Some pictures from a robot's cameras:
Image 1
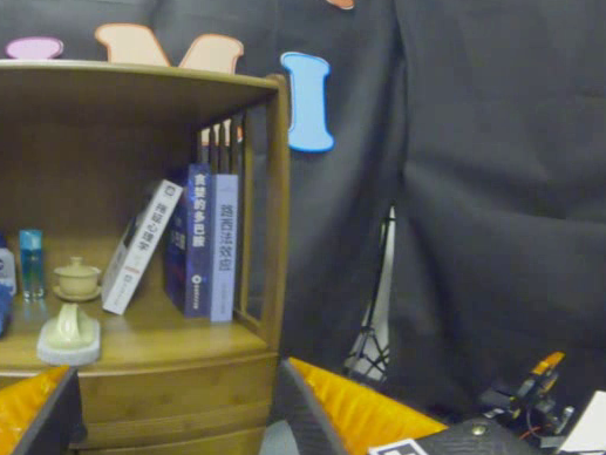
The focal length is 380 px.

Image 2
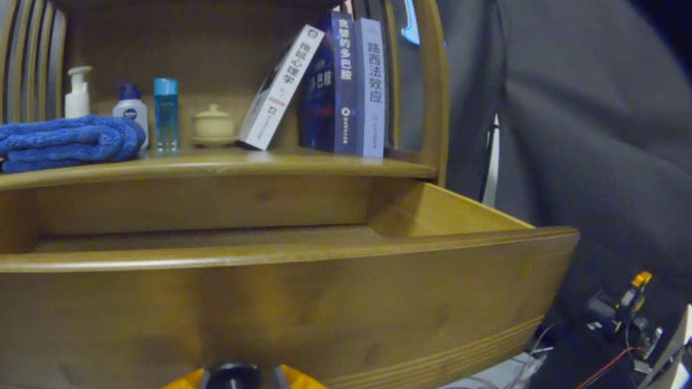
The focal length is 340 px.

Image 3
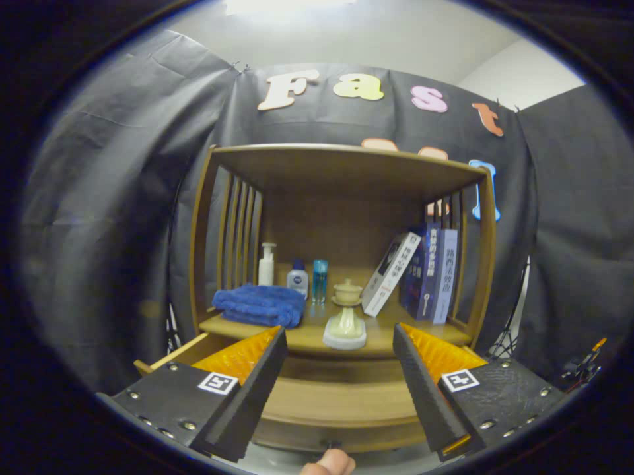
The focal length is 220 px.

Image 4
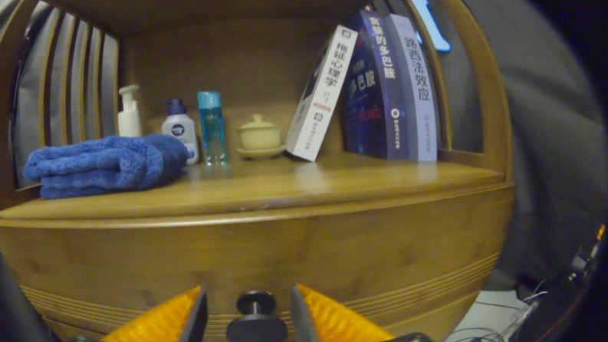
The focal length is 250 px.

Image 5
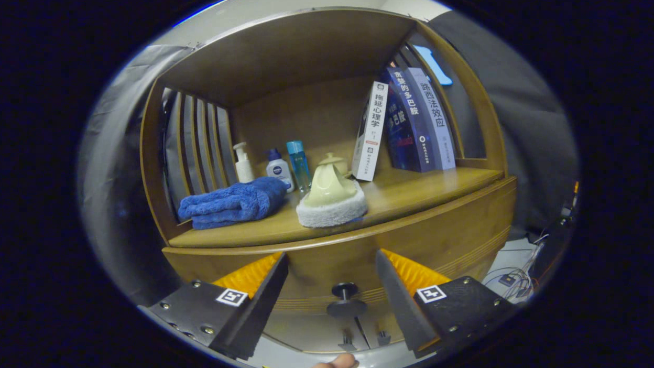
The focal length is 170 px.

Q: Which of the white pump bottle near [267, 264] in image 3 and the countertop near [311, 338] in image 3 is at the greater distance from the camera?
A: white pump bottle
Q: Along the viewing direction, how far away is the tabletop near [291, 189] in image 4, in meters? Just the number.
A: 0.186
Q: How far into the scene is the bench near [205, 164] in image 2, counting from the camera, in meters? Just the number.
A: 0.289
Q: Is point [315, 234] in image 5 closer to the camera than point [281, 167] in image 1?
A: Yes
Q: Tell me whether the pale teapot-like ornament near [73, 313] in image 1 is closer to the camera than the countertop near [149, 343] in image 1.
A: Yes
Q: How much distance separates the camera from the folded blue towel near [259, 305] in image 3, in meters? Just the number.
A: 0.402
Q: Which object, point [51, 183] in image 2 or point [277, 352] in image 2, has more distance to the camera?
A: point [51, 183] in image 2
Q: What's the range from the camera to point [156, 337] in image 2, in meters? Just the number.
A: 0.109
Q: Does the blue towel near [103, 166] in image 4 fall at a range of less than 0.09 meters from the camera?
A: No
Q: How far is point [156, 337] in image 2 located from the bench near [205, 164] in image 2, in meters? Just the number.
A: 0.212
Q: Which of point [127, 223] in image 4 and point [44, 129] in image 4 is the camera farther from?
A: point [44, 129] in image 4
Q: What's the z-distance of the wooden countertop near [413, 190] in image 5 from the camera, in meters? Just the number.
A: 0.203
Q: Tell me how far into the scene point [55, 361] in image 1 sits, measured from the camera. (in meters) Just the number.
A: 0.331
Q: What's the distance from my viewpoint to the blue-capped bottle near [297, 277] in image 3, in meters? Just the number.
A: 0.624
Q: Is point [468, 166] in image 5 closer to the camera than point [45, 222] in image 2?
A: Yes
